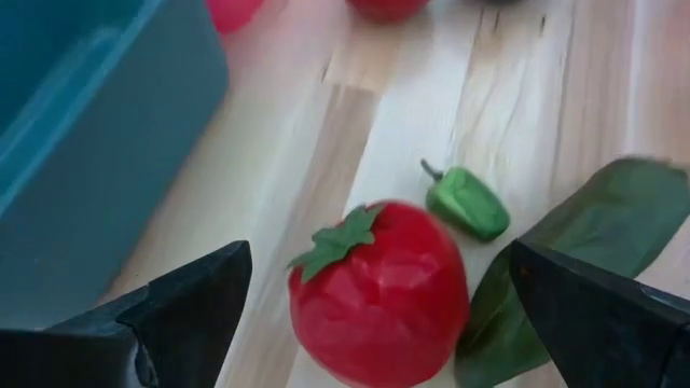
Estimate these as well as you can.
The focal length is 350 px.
Which wording, farther from or closer to, turns 'the red tomato at (380, 310) is ___ the lens than the small green pepper at (464, 203)' into a correct statement? -> closer to
In a camera frame with z pointing forward, is the z-offset from the small green pepper at (464, 203) to the red tomato at (380, 310) negative or positive? -> negative
